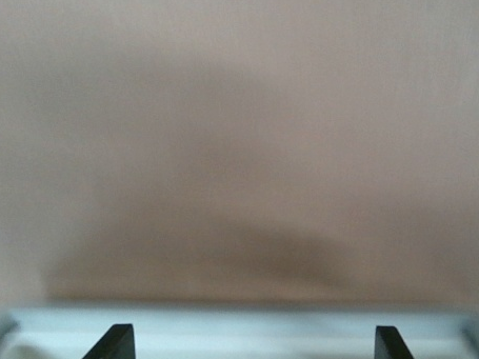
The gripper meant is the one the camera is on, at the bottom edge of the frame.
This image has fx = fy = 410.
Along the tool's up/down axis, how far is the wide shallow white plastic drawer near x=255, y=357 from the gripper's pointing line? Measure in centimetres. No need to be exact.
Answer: Down 3 centimetres.
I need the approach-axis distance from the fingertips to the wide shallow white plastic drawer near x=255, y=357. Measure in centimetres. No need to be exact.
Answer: Approx. 5 centimetres.
